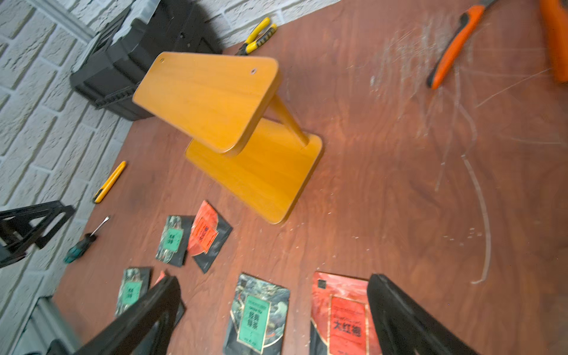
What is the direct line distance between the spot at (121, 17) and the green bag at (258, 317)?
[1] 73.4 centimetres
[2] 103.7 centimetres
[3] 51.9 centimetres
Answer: 1
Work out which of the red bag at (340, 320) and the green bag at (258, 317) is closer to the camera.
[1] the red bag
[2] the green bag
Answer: 1
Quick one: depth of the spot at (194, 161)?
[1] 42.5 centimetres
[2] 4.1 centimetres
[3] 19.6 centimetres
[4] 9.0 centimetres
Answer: 1
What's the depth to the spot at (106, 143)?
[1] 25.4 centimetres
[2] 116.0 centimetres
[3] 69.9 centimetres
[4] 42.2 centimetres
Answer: 3
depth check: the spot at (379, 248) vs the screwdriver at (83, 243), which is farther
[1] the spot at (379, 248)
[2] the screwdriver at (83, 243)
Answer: 2
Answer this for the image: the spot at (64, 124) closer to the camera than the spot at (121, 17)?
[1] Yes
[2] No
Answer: 2
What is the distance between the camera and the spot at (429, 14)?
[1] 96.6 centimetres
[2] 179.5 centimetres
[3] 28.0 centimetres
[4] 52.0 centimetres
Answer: 3
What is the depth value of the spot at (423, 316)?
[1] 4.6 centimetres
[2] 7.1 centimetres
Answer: 2
